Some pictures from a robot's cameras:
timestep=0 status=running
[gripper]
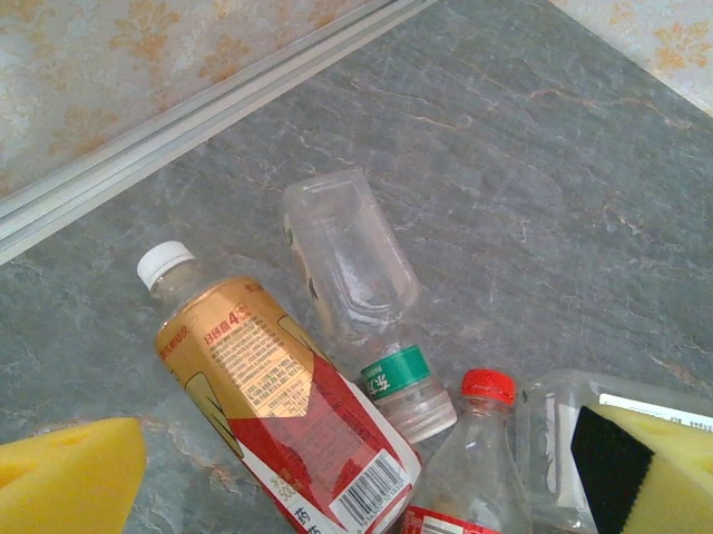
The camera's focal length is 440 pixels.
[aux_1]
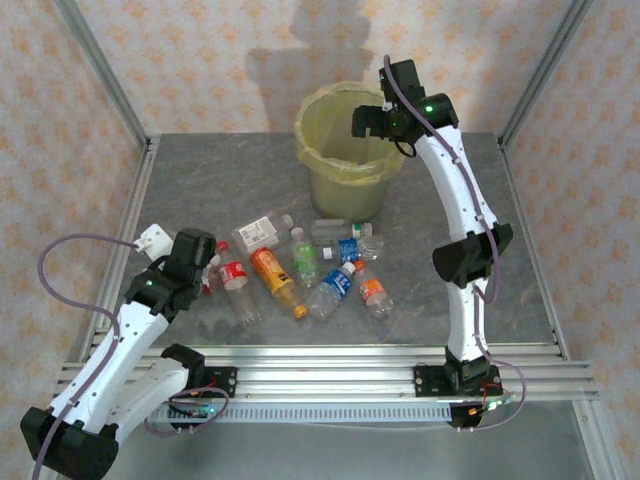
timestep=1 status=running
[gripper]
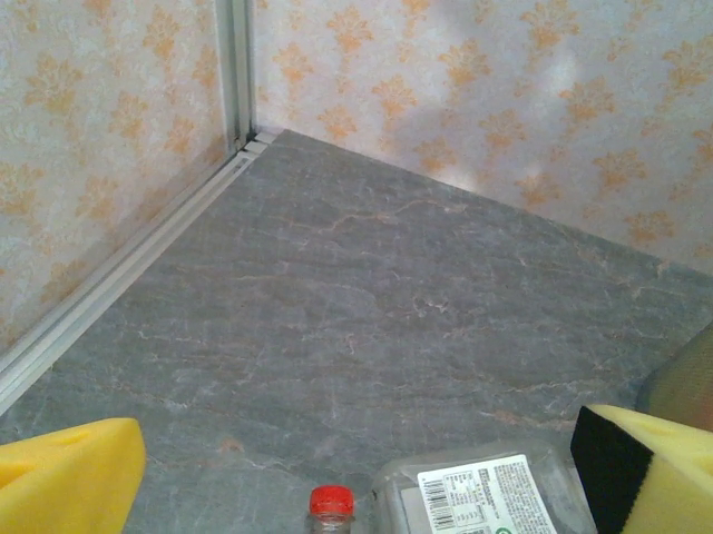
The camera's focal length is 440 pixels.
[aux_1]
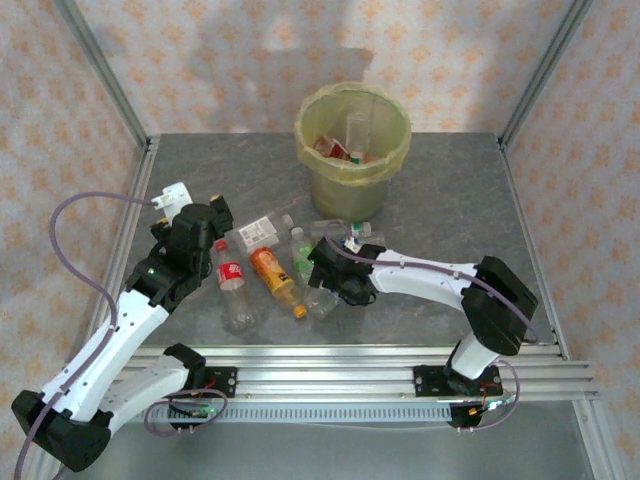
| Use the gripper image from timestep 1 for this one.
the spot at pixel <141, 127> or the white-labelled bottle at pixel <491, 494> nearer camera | The white-labelled bottle at pixel <491, 494>. |
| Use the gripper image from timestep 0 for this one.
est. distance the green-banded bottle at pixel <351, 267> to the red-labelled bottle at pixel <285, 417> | 9.0 cm. |
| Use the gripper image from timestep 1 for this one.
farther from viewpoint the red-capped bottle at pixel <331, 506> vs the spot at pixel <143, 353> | The spot at pixel <143, 353>. |
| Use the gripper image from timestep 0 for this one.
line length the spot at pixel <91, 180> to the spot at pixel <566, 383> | 33.7 cm. |
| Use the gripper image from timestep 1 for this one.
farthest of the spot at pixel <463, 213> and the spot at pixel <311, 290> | The spot at pixel <463, 213>. |
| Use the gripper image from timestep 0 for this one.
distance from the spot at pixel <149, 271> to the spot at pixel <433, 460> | 19.3 cm. |
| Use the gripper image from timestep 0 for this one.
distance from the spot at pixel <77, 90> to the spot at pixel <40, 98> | 2.6 cm. |
